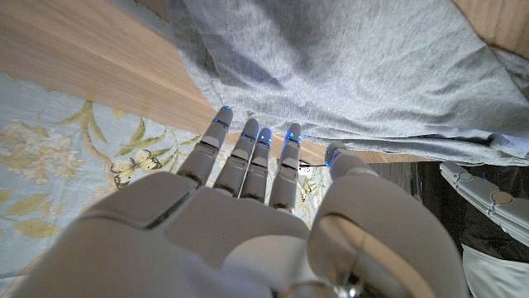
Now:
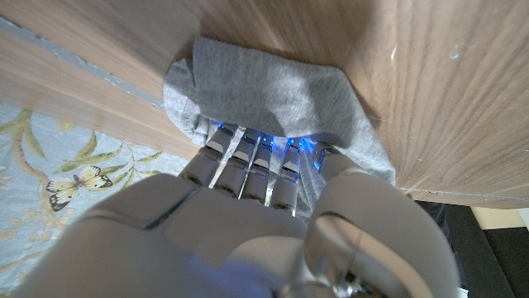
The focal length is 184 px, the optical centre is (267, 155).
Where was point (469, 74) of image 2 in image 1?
out of view
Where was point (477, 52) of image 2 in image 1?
out of view
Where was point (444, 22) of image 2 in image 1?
out of view
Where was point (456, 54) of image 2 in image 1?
out of view
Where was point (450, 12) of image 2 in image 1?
out of view
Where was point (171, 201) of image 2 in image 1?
on the gripper
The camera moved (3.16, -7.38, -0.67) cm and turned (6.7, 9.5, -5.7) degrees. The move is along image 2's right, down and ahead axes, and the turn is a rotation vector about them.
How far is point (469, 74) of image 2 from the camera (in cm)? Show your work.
Same point in image 1: out of view, so can't triangulate
Depth ≈ 10.6 cm
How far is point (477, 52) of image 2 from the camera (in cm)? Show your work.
Same point in image 1: out of view, so can't triangulate
Depth ≈ 9.3 cm
